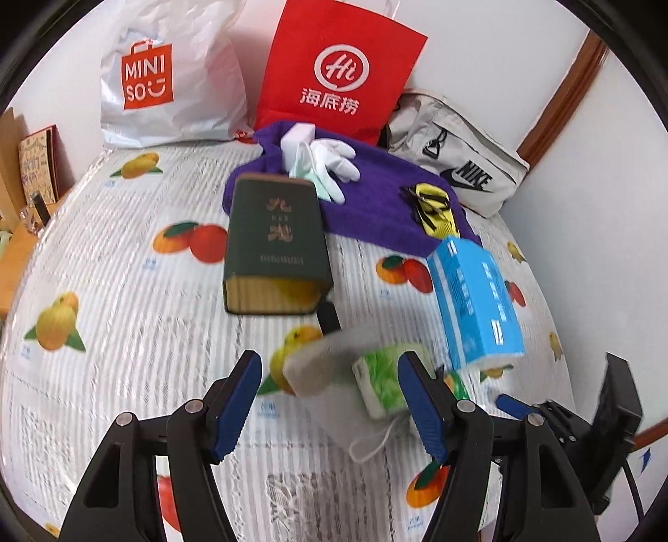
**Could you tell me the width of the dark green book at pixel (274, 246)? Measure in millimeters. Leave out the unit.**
77

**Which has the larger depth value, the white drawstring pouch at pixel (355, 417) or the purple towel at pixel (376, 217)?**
purple towel

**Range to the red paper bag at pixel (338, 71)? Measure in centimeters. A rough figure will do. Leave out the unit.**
29

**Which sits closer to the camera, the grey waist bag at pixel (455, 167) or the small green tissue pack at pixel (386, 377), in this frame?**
small green tissue pack

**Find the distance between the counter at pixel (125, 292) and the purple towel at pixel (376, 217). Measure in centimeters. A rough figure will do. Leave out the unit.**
28

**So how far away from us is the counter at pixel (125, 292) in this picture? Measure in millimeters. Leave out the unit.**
180

